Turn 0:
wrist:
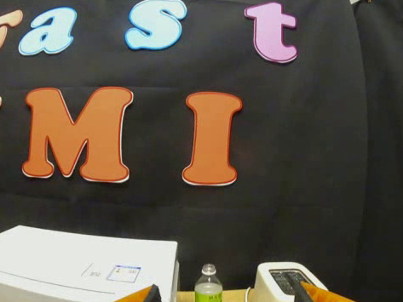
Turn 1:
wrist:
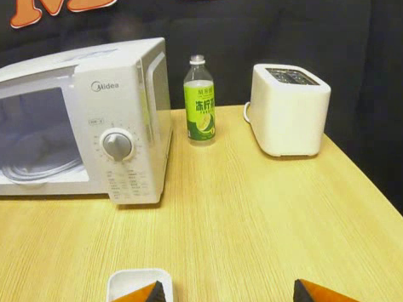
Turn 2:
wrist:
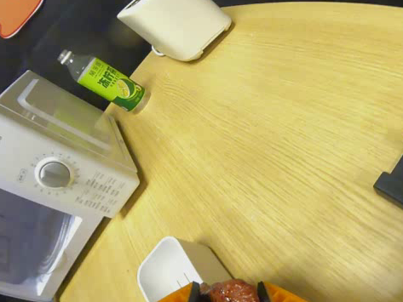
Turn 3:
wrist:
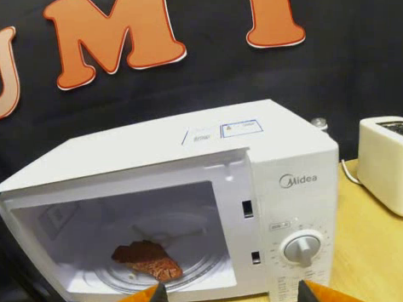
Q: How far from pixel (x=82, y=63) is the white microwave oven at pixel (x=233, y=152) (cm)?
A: 58.0 cm
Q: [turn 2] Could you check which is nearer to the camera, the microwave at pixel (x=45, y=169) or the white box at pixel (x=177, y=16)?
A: the microwave
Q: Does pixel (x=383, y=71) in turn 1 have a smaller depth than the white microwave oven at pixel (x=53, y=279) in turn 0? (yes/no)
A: no
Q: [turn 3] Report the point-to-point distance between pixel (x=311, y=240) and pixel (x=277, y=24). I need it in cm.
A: 59.3 cm
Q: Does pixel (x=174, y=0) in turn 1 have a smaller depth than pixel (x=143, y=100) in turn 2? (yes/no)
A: no
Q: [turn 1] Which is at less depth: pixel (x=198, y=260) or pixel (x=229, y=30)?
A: pixel (x=198, y=260)
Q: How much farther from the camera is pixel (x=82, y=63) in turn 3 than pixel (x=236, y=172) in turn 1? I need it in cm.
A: 15.2 cm
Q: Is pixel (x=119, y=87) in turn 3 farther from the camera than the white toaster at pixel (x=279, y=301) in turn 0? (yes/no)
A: yes
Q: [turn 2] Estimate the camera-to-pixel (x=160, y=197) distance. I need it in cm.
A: 34.8 cm
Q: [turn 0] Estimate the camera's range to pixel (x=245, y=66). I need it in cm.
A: 79.0 cm
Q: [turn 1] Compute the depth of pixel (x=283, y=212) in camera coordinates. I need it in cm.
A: 37.8 cm
